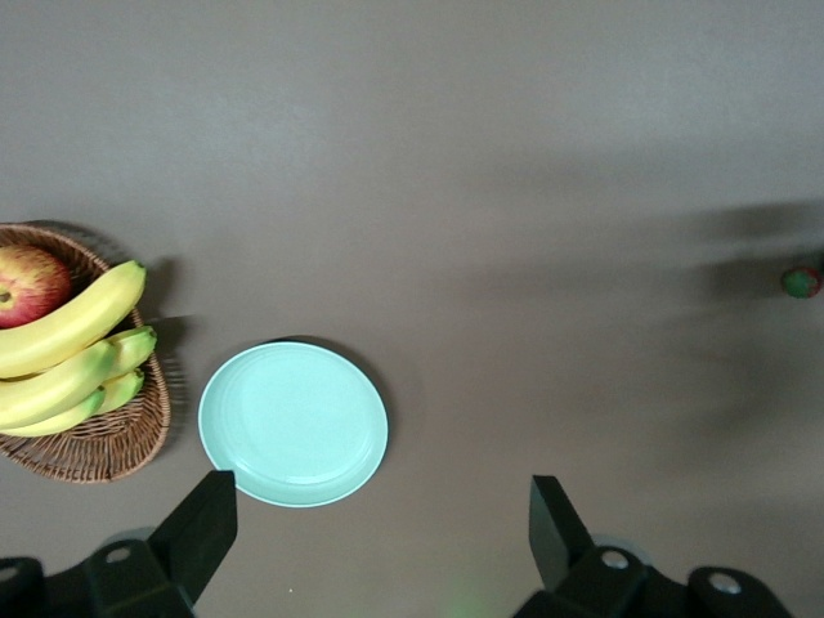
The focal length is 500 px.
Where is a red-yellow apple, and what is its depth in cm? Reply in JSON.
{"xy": [35, 282], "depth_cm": 42.9}
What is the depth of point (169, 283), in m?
0.500
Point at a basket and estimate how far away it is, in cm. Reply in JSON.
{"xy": [116, 443], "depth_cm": 54.3}
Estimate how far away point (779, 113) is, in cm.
45.9
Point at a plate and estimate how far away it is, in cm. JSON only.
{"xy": [290, 417], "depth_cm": 54.4}
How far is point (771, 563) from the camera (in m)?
0.620
